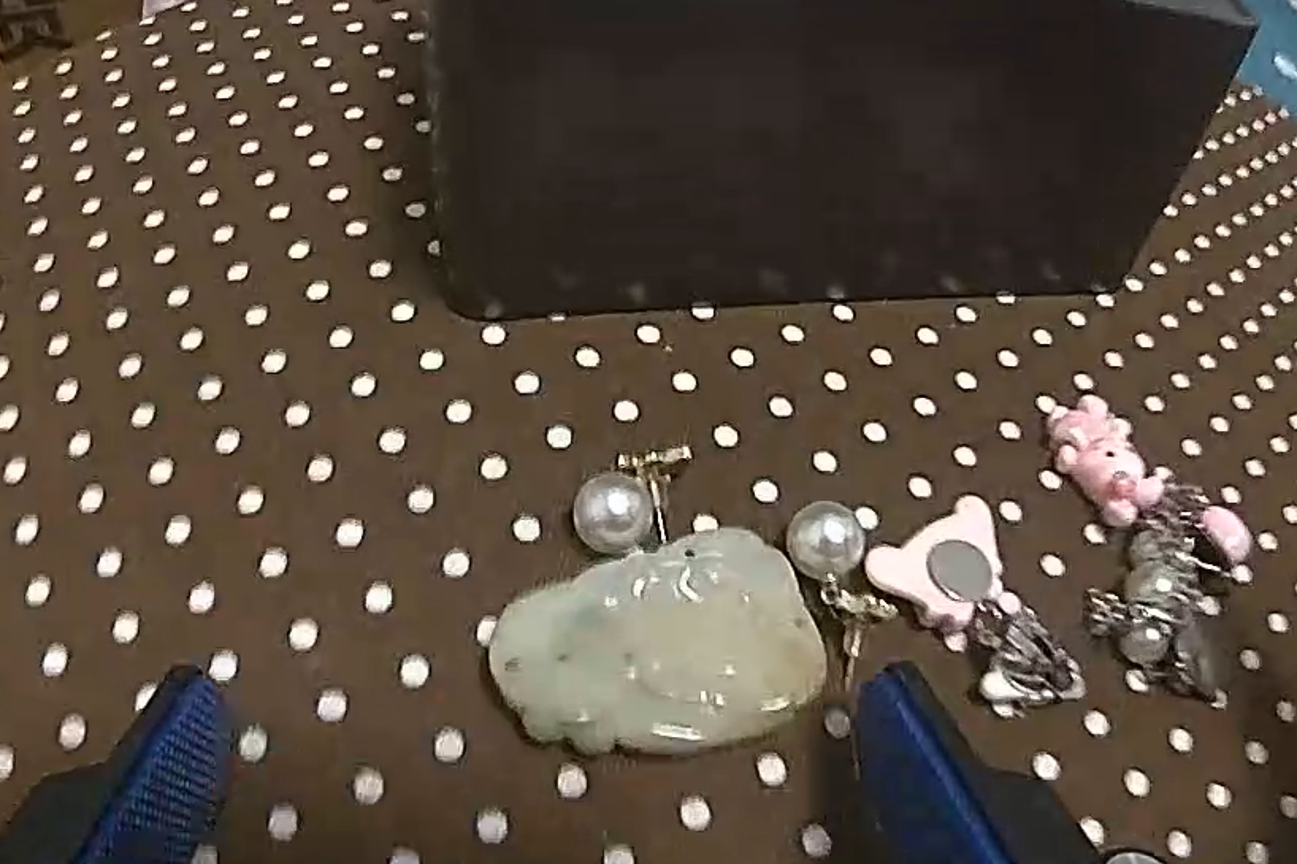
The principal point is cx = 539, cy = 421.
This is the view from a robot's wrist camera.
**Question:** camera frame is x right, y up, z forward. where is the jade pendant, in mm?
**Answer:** (14, -29, 122)

